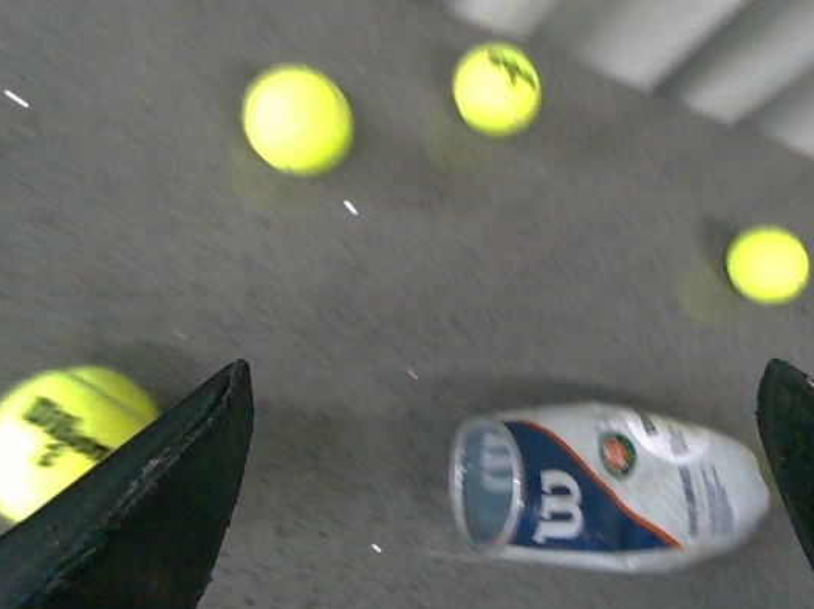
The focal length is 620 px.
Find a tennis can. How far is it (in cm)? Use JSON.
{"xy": [610, 486], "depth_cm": 33.9}
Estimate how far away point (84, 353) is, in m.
0.32
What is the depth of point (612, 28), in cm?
57.6
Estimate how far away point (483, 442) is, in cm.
35.2
